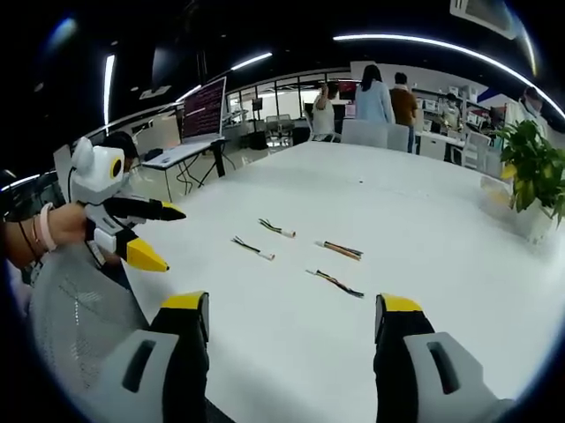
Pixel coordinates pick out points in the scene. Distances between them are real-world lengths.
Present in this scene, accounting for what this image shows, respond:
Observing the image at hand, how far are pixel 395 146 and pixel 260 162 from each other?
0.779 m

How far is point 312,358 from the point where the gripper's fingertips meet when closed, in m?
0.102

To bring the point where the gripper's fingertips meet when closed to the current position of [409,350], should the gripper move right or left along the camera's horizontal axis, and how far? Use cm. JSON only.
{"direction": "right", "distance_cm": 3.4}

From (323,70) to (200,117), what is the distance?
230.96 inches

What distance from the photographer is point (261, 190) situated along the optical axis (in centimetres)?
53.7

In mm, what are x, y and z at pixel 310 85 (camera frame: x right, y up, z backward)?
(693, 4268, -5060)

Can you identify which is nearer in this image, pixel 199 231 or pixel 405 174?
pixel 199 231

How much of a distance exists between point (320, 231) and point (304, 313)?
6.77 inches

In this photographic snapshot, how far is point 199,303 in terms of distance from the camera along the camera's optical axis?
0.283ft

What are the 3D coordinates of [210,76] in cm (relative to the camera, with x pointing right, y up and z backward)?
(-239.3, 424.0, -413.8)

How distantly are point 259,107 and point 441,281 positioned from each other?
5429mm

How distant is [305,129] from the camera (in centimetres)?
427.7

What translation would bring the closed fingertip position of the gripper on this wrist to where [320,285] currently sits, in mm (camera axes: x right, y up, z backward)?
(32, -41, -115)

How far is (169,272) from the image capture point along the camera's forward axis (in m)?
0.275

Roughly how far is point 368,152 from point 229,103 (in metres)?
6.525

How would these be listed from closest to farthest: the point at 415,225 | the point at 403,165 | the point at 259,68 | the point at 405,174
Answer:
1. the point at 415,225
2. the point at 405,174
3. the point at 403,165
4. the point at 259,68

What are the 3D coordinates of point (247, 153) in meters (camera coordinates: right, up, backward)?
(-1.105, 1.637, -4.698)

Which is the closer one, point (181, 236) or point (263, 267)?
point (263, 267)

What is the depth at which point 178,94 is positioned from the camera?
14.709ft

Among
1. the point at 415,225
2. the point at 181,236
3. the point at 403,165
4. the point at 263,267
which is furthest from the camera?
the point at 403,165

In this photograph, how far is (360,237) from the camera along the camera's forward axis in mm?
320

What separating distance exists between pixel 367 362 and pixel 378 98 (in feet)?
7.593

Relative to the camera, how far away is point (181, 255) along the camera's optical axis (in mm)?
315

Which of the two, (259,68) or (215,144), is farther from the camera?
(259,68)

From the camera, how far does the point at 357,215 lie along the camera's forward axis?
381mm

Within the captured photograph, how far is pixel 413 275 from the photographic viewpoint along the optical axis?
227 millimetres

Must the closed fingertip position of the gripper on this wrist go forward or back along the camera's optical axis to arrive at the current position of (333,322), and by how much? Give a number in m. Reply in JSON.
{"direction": "forward", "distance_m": 0.063}
